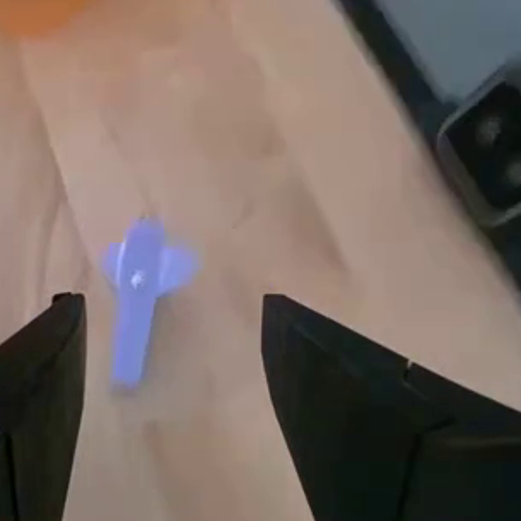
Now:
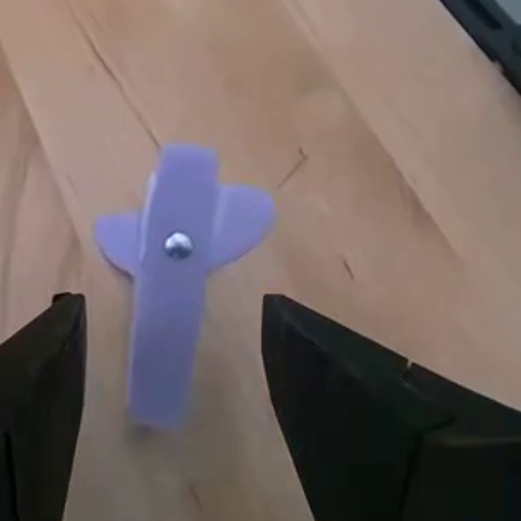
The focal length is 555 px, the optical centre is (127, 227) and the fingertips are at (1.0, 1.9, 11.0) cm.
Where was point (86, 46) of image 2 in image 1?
[103, 118]
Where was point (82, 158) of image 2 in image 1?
[94, 203]
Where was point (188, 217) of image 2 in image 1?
[145, 265]
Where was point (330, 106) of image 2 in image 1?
[279, 168]
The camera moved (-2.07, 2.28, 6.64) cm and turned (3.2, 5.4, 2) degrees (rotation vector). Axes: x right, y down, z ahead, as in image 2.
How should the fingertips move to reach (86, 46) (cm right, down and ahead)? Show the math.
In image 1: (103, 118)
Lens distortion: small
With the camera's turn undone = (103, 118) rotated by (-3.2, -5.4, -2) degrees = (47, 151)
Shift in y = 151 - 46 = 105 px
Pixels from centre = 151 - 227 = -76 px
Depth = (focal length * move down - pixels from centre * move ahead) / shift = (555 * 2.28 - (-76) * 6.64) / 105 = (1265.4 - (-504.64)) / 105 = 1770.04 / 105 = 16.9 cm
Right of the camera = (x - centre x) * depth / focal length = (86 - 127) * 16.9 / 555 = -1.2 cm
Down from the camera = (y - centre y) * depth / focal length = (46 - 227) * 16.9 / 555 = -5.5 cm
Offset = (right, down, depth) - fingertips = (-1.2, -5.5, 16.9) - (1.0, 1.9, 11.0) = (-2.2, -7.4, 5.9) cm
Would the fingertips close on that exact spot? no
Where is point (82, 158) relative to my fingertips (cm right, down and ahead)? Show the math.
In image 1: (94, 203)
Lens distortion: small
With the camera's turn undone = (94, 203) rotated by (-3.2, -5.4, -2) degrees = (41, 236)
Shift in y = 236 - 158 = 78 px
Pixels from centre = 236 - 227 = 9 px
Depth = (focal length * move down - pixels from centre * move ahead) / shift = (555 * 2.28 - 9 * 6.64) / 78 = (1265.4 - 59.76) / 78 = 1205.64 / 78 = 15.5 cm
Right of the camera = (x - centre x) * depth / focal length = (82 - 127) * 15.5 / 555 = -1.3 cm
Down from the camera = (y - centre y) * depth / focal length = (158 - 227) * 15.5 / 555 = -1.9 cm
Offset = (right, down, depth) - fingertips = (-1.3, -1.9, 15.5) - (1.0, 1.9, 11.0) = (-2.3, -3.8, 4.5) cm
Would the fingertips close on that exact spot? no
